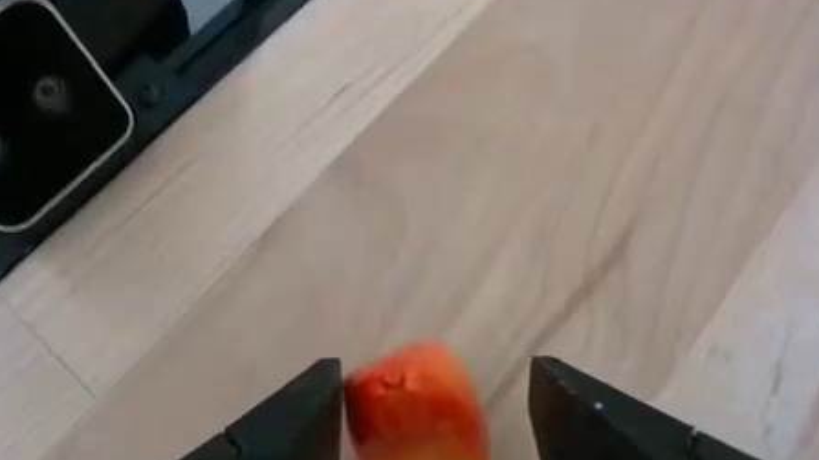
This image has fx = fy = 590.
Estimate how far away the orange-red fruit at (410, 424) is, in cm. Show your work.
True size ≈ 2.3 cm
Opposite edges: (354, 448), (477, 396)
Size in the image = √((477 - 354)² + (448 - 396)²) = 134 px
Depth = focal length × true size / size in the image = 590 × 2.3 / 134 = 10.1 cm
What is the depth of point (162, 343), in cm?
13.8
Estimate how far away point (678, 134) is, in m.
0.147
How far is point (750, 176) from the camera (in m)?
0.141
